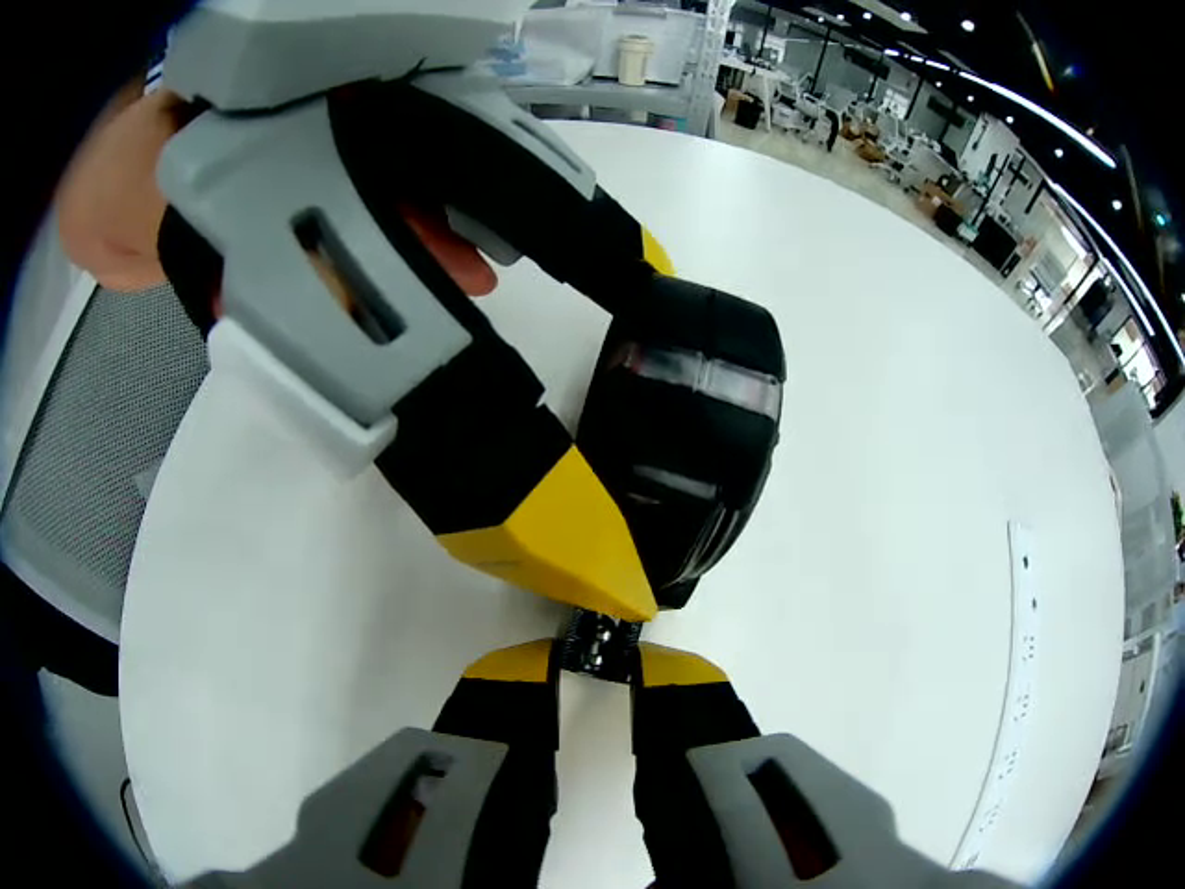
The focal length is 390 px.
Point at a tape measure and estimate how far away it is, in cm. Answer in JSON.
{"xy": [691, 434], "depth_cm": 7.4}
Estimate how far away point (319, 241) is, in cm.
4.0
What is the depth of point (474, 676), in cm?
8.1
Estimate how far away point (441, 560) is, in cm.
13.5
